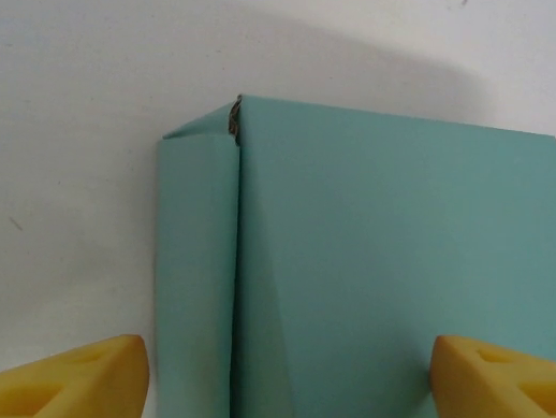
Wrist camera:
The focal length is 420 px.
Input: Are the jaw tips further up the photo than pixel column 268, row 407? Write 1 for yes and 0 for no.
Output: 1
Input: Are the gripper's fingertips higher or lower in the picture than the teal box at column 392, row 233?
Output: lower
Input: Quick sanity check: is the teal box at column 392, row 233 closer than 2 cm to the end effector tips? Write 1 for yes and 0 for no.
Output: 0
